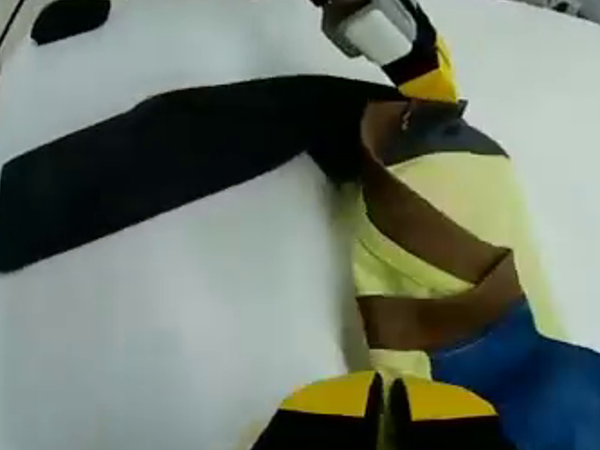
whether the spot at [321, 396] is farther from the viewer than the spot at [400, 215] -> Nope.
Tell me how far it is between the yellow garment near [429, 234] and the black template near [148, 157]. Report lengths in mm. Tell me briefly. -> Straight line: 154mm.
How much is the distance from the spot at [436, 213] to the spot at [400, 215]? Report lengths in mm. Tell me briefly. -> 14mm
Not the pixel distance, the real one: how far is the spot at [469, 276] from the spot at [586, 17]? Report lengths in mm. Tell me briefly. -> Around 2340mm, point to point.
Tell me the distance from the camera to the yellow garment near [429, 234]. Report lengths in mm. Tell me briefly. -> 141mm from the camera.
